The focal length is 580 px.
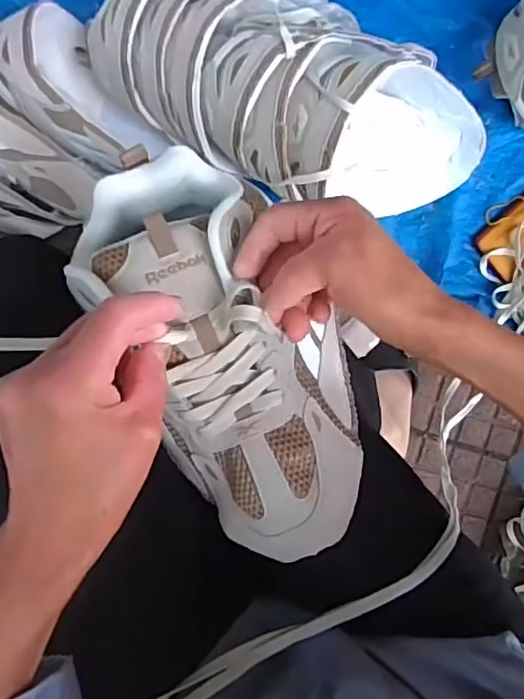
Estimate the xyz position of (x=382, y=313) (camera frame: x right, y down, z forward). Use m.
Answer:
(0.061, -0.017, 0.284)

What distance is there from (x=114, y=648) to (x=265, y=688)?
126 mm

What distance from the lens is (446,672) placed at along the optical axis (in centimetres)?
33.1

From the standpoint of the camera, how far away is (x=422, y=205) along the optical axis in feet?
2.286

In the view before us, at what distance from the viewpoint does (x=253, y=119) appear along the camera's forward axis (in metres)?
0.567

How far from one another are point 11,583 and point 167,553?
0.192 metres

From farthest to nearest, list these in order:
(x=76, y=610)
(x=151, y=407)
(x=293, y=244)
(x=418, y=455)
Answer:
1. (x=418, y=455)
2. (x=76, y=610)
3. (x=293, y=244)
4. (x=151, y=407)

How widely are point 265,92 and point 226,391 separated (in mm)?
341

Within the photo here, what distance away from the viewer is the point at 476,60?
0.677m

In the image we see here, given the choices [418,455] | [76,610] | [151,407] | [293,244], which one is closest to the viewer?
[151,407]

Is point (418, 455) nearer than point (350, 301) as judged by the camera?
No

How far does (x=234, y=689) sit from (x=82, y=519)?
191 mm

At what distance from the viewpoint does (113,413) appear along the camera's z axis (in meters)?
0.256

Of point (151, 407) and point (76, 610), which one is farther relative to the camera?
point (76, 610)

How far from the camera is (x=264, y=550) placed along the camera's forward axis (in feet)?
1.157

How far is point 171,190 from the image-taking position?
0.373 meters

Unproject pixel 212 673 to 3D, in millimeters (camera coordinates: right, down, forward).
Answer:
(-28, 204, 366)

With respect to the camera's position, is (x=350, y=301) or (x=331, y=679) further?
(x=331, y=679)

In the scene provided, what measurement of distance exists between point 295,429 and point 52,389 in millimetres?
142

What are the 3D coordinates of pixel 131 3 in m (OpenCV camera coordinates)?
(-0.115, -0.320, 0.576)

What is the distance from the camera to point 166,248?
336 millimetres

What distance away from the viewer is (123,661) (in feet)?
1.378

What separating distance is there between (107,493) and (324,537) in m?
0.148
